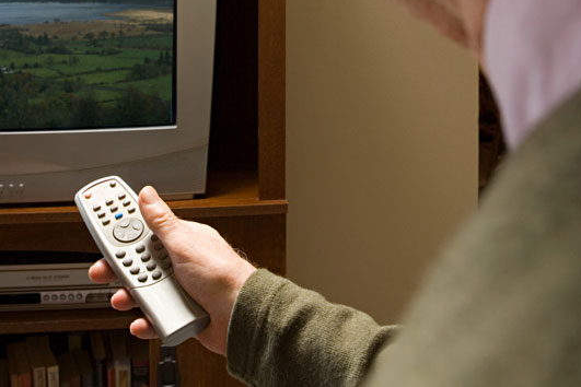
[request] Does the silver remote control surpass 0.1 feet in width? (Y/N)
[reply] Y.
